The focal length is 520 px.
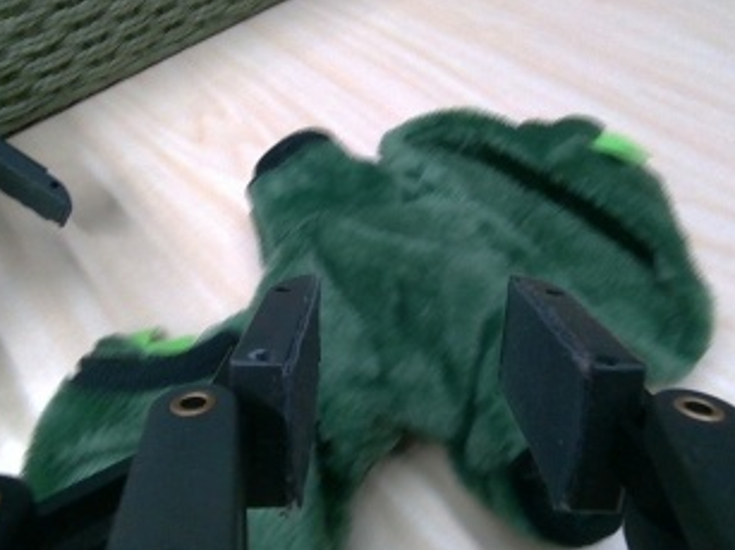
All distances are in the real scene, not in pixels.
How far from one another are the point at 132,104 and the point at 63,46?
0.146ft

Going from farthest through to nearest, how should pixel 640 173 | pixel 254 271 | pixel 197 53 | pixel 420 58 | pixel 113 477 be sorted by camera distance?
pixel 197 53 → pixel 420 58 → pixel 254 271 → pixel 640 173 → pixel 113 477

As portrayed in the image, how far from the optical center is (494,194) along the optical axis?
20.8 cm

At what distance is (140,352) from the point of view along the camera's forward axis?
189 mm

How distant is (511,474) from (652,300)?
0.291ft

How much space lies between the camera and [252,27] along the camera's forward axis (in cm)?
34.2

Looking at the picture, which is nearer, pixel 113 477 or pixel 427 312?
pixel 113 477

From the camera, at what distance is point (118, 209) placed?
257mm

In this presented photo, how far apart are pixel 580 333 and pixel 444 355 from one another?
80 mm

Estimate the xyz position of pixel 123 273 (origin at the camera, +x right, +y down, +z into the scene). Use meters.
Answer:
(-0.110, -0.001, 0.233)

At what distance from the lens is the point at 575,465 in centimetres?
7.5

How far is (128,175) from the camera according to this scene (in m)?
0.270

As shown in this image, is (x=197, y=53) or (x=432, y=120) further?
(x=197, y=53)

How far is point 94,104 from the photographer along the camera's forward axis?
30.9cm

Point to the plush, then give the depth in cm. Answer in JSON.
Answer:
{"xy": [477, 242], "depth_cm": 17.7}

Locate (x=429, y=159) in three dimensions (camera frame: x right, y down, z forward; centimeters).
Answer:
(2.5, -4.8, 21.4)

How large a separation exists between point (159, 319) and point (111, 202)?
0.082 meters

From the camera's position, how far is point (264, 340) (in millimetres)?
74
